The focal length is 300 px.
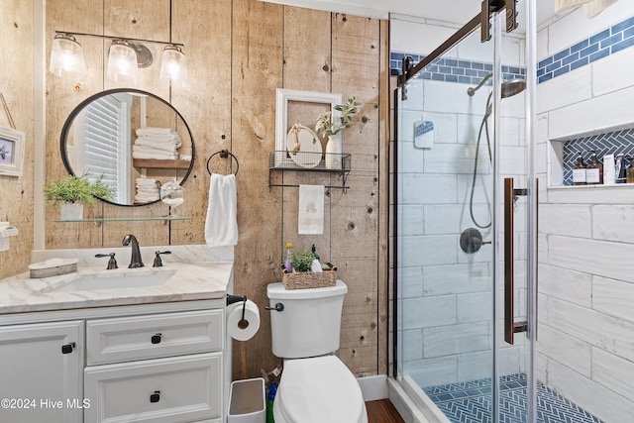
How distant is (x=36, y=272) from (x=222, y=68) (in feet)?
4.38

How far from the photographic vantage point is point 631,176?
5.09ft

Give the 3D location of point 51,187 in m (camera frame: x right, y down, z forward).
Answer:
(-1.26, -0.11, 1.45)

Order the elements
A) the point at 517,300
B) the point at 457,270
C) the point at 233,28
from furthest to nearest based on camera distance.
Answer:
the point at 233,28
the point at 457,270
the point at 517,300

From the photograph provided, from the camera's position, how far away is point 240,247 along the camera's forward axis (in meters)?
1.76

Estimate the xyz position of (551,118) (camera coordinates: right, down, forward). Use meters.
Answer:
(1.52, -0.60, 1.97)

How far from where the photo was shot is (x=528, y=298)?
106cm

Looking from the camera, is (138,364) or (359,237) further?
(359,237)

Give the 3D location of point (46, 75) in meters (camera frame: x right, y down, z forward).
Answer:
(-1.36, -0.68, 1.53)

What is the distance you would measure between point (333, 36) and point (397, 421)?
229cm

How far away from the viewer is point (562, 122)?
1900 millimetres

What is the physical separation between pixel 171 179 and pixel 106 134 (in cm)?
40

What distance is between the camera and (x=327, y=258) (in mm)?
1859

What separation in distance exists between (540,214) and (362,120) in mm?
1362

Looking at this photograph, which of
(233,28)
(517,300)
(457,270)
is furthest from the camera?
(233,28)

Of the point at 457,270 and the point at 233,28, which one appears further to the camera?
the point at 233,28

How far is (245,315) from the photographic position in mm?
1277

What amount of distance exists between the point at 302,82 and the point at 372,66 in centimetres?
47

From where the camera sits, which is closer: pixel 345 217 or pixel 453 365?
pixel 453 365

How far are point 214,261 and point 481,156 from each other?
4.63 ft

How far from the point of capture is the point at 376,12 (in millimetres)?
1898

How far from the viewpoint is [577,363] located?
5.90ft

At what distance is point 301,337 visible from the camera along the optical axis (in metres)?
1.61
